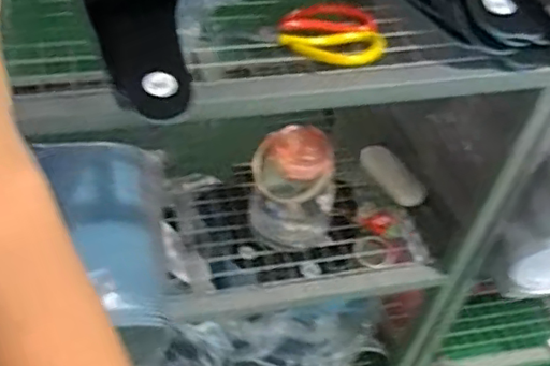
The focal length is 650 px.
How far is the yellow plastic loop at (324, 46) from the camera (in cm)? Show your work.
Edge pixels: (280, 43), (386, 40)
Physical size ≈ 10.8 cm
Size in pixels = sqrt((386 - 280)^2 + (43 - 40)^2) = 106 px
Depth = focal length * physical size / size in pixels = 650 * 10.8 / 106 = 66.2 cm
